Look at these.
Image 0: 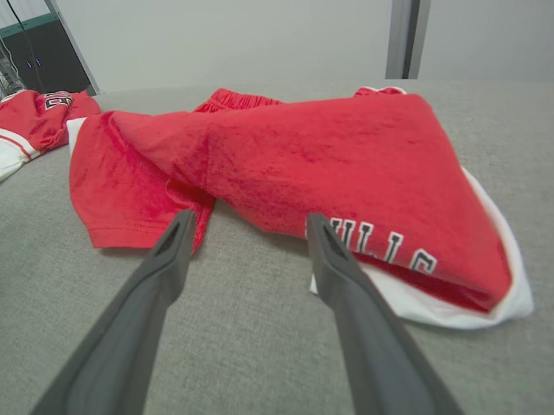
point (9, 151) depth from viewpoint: 33.6 centimeters
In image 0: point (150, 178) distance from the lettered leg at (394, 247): 17.3 centimeters
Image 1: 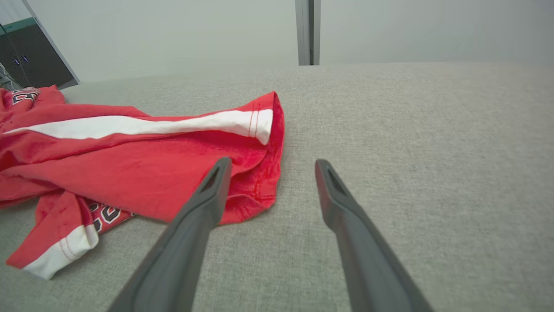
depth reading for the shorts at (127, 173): 15.8 centimeters
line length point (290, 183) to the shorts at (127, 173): 12.4 centimeters
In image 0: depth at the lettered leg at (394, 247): 13.0 centimeters
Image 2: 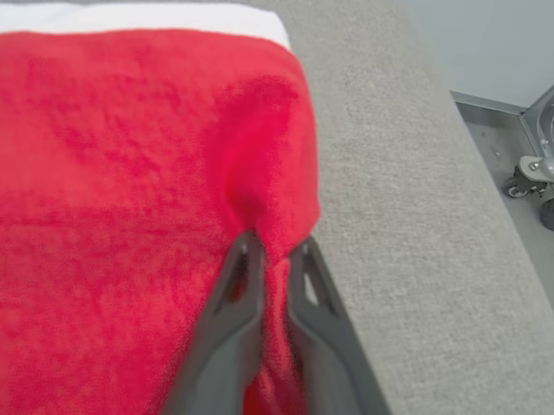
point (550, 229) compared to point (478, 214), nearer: point (478, 214)
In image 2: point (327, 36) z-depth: 24.2 centimeters
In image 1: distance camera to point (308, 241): 13.8 centimeters
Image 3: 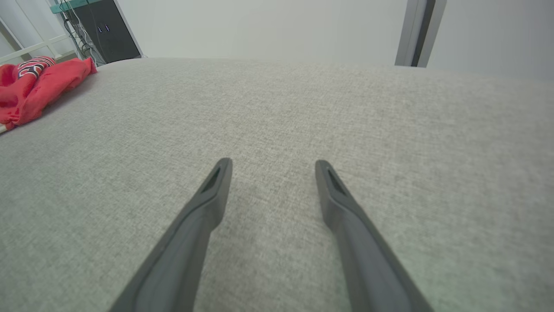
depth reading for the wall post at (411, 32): 42.5 centimeters
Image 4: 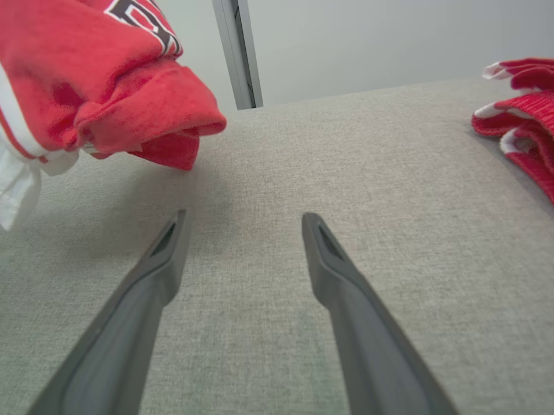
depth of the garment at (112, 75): 10.2 centimeters
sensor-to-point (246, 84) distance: 63.2 centimeters
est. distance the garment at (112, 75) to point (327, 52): 57.4 centimeters
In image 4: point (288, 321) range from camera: 14.2 centimeters
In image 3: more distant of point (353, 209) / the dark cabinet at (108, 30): the dark cabinet at (108, 30)
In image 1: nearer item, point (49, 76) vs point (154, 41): point (154, 41)
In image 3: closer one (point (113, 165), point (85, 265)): point (85, 265)
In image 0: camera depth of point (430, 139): 14.1 centimeters
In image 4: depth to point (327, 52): 58.2 centimeters
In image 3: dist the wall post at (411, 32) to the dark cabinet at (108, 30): 180.4 centimeters
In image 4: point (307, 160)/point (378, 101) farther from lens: point (378, 101)
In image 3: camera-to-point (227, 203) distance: 10.6 centimeters
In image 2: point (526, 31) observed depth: 69.2 centimeters
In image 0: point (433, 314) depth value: 13.1 centimeters
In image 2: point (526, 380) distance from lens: 16.9 centimeters
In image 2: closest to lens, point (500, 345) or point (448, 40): point (500, 345)
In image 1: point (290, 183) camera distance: 17.0 centimeters
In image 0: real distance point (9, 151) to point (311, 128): 41.6 centimeters
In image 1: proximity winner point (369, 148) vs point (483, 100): point (369, 148)
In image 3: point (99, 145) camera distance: 16.5 centimeters
